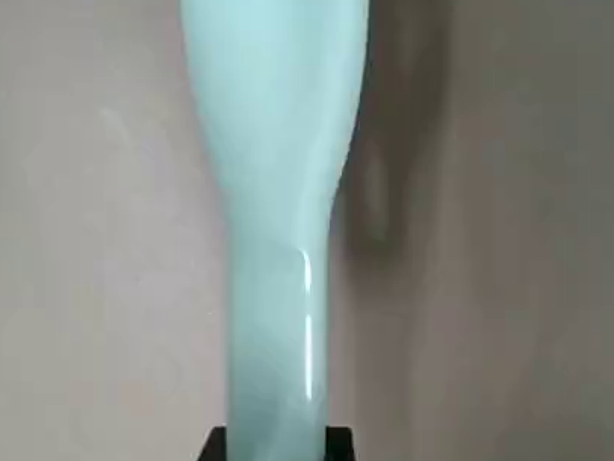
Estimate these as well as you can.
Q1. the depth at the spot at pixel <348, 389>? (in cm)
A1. 27.0 cm

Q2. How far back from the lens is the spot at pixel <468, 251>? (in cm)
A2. 24.6 cm

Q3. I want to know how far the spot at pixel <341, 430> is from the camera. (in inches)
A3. 5.6 in

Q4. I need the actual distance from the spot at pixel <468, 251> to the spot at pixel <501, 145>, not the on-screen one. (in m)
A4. 0.045 m

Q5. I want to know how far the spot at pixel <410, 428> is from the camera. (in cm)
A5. 27.7 cm

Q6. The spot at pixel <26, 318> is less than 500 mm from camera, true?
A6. yes

